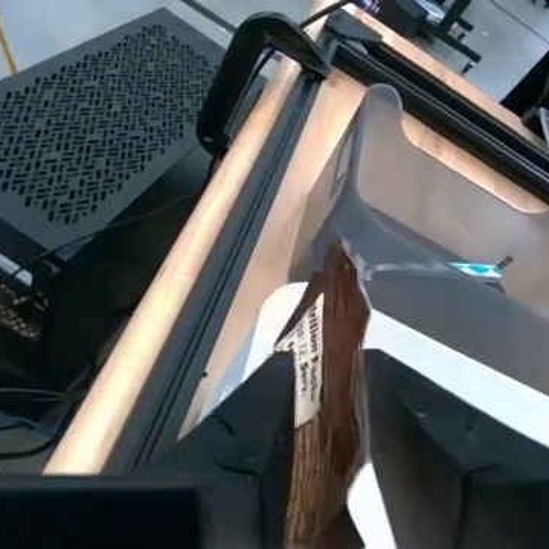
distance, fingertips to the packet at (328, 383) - 0.004 meters
